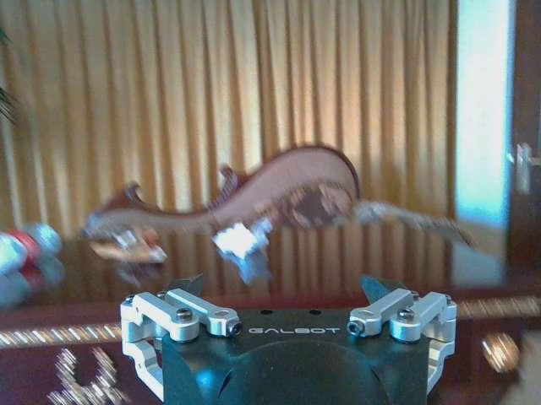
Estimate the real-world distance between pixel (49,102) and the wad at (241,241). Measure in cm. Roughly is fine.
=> approximately 250 cm
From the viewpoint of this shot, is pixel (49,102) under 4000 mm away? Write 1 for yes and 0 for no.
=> 1
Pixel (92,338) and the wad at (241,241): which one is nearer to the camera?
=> pixel (92,338)
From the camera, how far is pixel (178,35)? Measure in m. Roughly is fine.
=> approximately 2.40 m
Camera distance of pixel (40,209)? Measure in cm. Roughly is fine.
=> approximately 247 cm
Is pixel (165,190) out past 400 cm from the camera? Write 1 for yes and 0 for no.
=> 0
